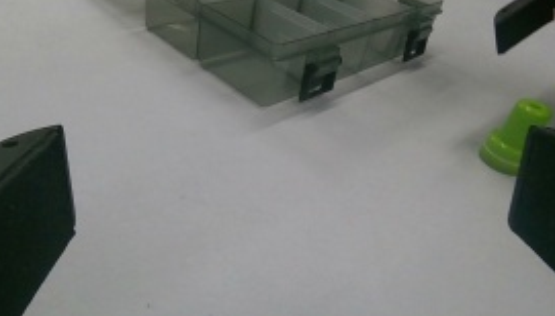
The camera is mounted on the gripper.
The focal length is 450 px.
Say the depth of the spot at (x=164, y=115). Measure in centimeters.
~23.6 cm
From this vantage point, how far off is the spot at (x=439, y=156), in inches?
~10.1 in
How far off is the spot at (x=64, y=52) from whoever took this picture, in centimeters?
~26.9 cm
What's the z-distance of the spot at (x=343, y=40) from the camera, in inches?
~10.6 in
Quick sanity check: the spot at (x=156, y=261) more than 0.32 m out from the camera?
no
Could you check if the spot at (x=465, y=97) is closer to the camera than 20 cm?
no
